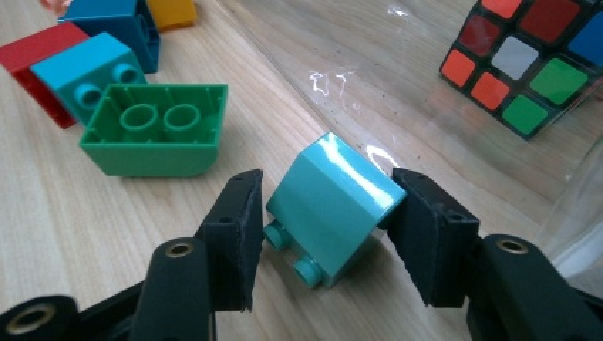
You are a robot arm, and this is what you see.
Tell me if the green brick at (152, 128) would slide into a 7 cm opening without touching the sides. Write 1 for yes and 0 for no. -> 1
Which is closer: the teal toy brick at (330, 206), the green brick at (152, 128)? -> the teal toy brick
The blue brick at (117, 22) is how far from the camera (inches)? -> 5 in
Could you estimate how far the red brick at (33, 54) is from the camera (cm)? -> 12 cm
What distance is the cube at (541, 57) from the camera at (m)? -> 0.12 m
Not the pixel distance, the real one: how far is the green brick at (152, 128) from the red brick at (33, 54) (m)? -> 0.06 m
